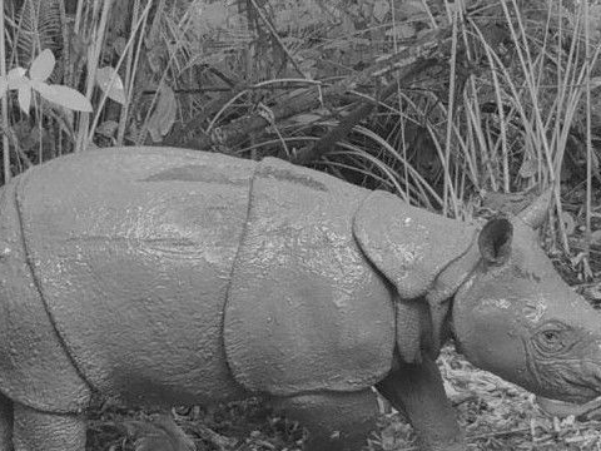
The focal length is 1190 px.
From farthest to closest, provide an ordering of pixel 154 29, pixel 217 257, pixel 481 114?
pixel 481 114, pixel 154 29, pixel 217 257

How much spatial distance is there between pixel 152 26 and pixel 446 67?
129 centimetres

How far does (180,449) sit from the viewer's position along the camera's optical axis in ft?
12.4

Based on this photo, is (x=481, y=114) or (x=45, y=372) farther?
(x=481, y=114)

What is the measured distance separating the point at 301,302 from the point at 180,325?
32cm

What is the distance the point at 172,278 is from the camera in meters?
3.13

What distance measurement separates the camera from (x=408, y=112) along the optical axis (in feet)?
18.1

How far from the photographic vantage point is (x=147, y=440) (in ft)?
12.5

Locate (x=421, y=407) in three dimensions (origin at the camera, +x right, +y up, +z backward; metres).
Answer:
(0.36, -0.54, -3.55)

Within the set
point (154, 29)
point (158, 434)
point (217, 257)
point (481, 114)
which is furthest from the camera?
point (481, 114)

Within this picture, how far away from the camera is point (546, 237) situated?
518 cm

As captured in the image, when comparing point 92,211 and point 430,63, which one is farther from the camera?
point 430,63

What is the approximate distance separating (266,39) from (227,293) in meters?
2.38

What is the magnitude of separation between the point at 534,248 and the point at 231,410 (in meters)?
1.43

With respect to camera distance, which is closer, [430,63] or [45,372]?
[45,372]

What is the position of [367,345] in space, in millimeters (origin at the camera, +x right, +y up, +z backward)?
(177, -316, -3146)

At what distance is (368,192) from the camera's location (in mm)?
3392

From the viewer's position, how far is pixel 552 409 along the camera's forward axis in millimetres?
3442

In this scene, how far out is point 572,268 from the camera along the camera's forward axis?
5.15 metres

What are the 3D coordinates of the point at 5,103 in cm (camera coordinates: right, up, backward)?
(-109, 45, -438)

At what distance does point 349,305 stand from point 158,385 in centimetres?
58

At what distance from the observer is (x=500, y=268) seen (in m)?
3.15

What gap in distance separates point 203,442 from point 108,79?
137 cm
